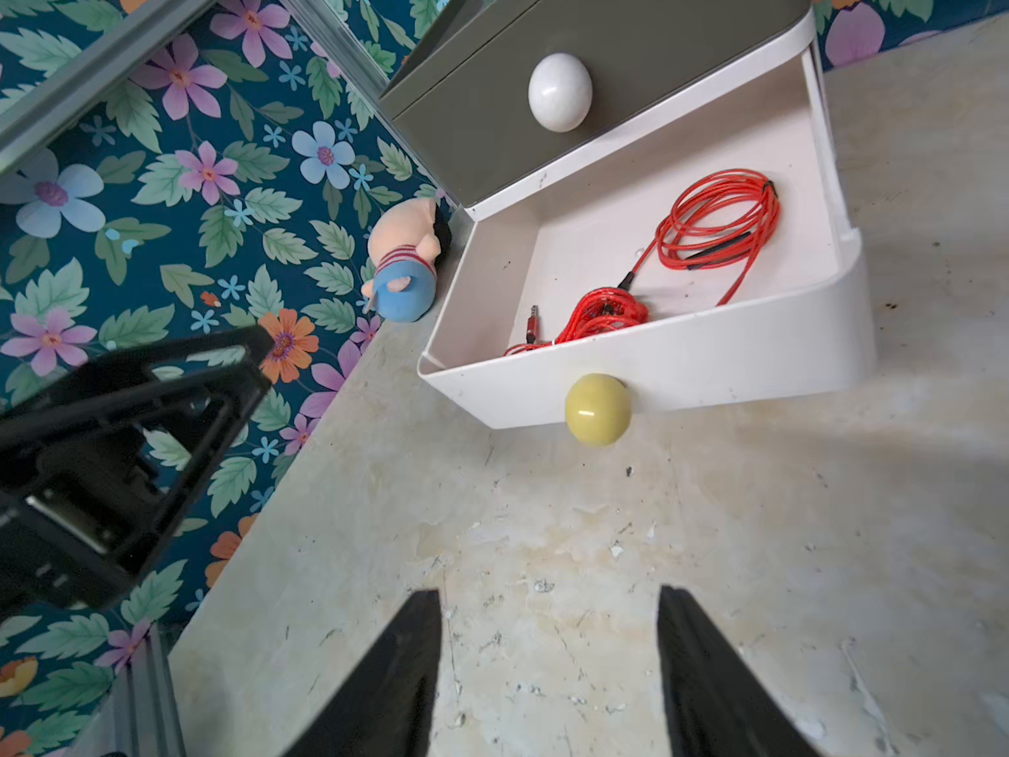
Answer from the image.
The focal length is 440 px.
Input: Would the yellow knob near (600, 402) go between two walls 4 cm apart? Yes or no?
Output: Yes
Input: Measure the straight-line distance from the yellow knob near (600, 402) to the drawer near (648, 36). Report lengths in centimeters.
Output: 14.3 cm
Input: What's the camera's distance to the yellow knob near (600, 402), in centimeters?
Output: 17.5 cm
